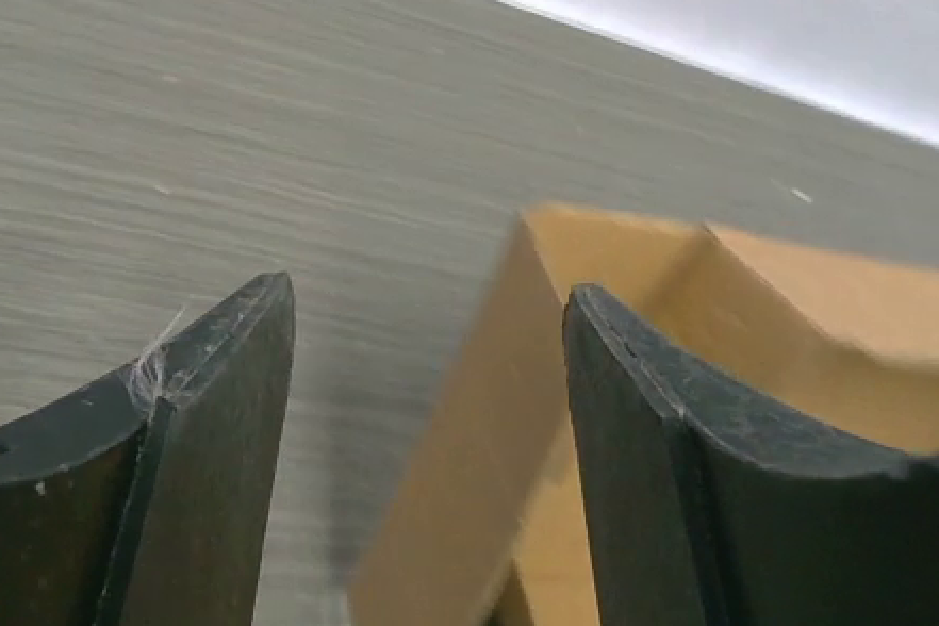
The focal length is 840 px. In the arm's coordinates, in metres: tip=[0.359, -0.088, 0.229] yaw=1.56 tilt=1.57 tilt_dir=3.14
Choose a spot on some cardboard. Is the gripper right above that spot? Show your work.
Cardboard: at (908, 356)
Spot straight below the gripper: (195, 588)
Offset right in the image ~ 0.150 m
Offset up in the image ~ 0.029 m
Image right, in the arm's axes = (cos(yaw), sin(yaw)) = (cos(1.56), sin(1.56)) = (0.011, 1.000)
Image up, in the arm's axes = (-sin(yaw), cos(yaw)) = (-1.000, 0.011)
Move = offset right * image right + offset up * image up = 0.150 * (0.011, 1.000) + 0.029 * (-1.000, 0.011) = (-0.027, 0.150) m
New position = tip + move = (0.359, -0.088) + (-0.027, 0.150) = (0.332, 0.062) m
Length of the move = sqrt((-0.027)**2 + 0.150**2) = 0.152 m
Lined up (within 0.02 m)? 0.152 >= 0.02, so no
